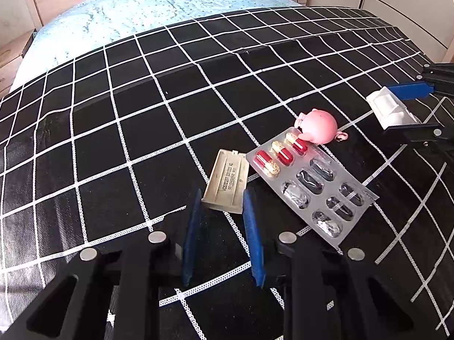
Between the beige strip at (226,177) and the blister pack at (311,181), the distance is 2.4 inches.
The breadth of the beige strip is about 0.9 inches.
